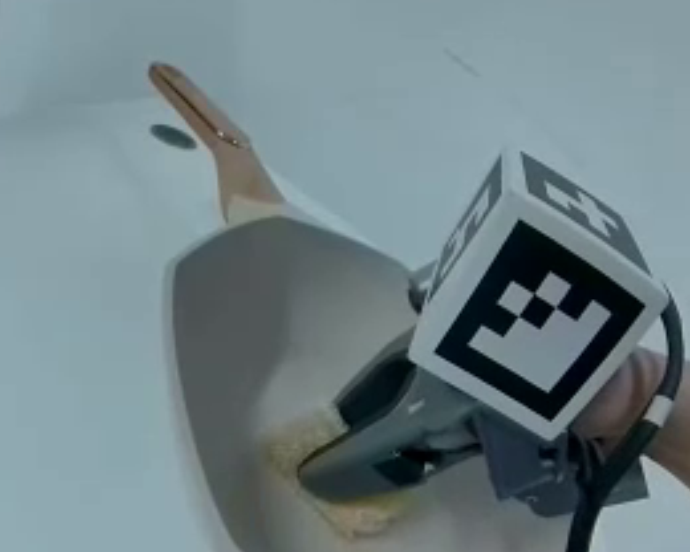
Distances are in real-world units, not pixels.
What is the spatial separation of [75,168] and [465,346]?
406mm

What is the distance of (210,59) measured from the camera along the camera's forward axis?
2.659 ft

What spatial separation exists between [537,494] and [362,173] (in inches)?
28.96

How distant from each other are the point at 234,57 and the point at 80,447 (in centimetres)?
84.0

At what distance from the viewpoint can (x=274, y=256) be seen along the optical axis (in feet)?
0.92

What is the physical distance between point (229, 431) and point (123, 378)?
3.09 inches

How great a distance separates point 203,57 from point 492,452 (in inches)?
36.41

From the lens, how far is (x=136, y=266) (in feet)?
1.00

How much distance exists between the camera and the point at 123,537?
0.503ft

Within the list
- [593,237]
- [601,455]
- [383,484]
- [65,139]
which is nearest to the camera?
[593,237]

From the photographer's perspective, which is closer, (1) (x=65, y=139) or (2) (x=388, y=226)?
(1) (x=65, y=139)

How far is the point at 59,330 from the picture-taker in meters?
0.22

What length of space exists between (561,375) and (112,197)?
0.39 meters

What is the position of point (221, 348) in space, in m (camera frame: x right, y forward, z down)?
(-0.076, 0.236, 0.044)

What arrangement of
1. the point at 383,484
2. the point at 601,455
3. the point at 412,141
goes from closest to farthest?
the point at 601,455
the point at 383,484
the point at 412,141

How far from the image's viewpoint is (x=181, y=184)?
449 millimetres

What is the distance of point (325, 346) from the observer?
0.33 m

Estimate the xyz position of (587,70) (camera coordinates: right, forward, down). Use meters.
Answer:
(0.447, 0.701, -0.392)

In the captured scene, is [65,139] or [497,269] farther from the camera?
[65,139]

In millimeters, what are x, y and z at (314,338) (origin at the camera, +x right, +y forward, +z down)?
(-24, 326, 50)

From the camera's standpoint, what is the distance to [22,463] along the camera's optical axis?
0.15 metres

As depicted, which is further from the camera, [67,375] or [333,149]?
[333,149]

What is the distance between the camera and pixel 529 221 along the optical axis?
4.83 inches
